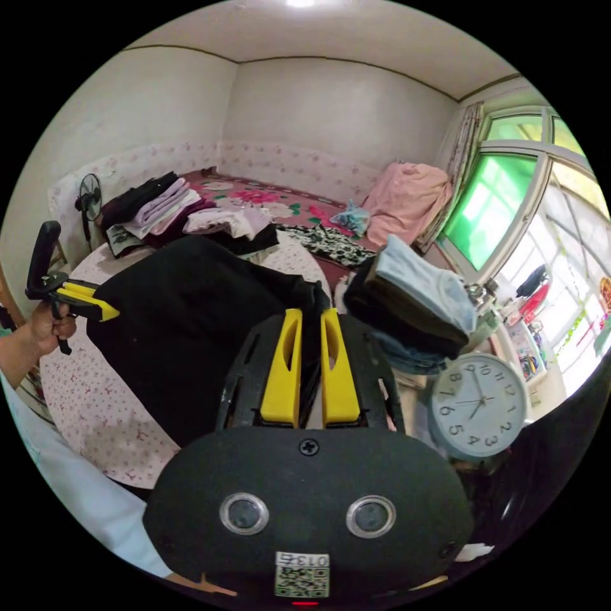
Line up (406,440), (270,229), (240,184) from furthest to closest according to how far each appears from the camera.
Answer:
(240,184) > (270,229) > (406,440)

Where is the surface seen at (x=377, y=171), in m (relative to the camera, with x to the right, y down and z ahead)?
(0.958, -1.838, 1.841)

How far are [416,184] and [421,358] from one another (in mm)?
1571

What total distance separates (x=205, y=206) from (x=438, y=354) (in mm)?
1066

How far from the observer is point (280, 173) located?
2183 mm

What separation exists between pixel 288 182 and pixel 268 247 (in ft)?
7.05

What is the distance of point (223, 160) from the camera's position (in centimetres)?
217.7

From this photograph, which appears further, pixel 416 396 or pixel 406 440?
pixel 416 396

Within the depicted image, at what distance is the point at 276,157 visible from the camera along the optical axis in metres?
2.04

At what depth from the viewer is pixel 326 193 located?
2.23 metres

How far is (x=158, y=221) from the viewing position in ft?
1.77

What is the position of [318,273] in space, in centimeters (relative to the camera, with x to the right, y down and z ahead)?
(5.4, -15.5, 75.7)

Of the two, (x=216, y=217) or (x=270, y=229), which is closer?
(x=216, y=217)

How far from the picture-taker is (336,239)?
3.827 ft

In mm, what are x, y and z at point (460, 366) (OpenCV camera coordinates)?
(517, 191, 441)

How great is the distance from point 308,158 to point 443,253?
2.14 m

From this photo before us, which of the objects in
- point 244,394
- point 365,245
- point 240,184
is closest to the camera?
point 244,394

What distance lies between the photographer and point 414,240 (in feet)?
4.53

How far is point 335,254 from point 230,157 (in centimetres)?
282.7

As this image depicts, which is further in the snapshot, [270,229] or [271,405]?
[270,229]

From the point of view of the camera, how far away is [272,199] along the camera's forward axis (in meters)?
1.71

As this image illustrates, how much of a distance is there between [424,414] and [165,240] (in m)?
1.18

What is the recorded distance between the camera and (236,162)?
217.8cm
